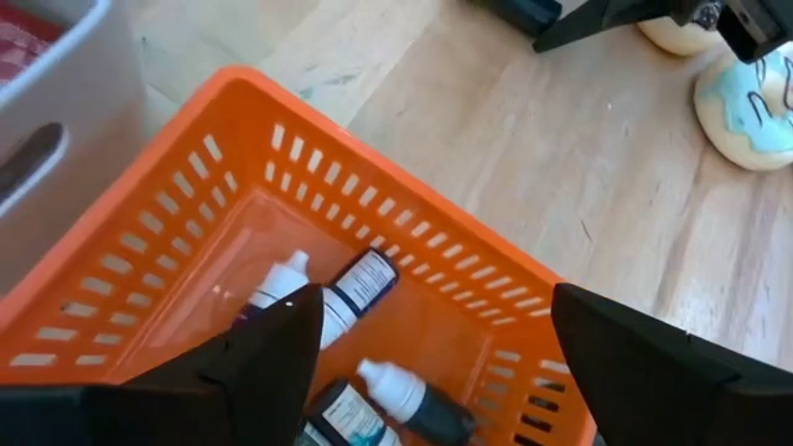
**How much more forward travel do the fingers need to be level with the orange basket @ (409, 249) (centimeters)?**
Approx. 4.4 cm.

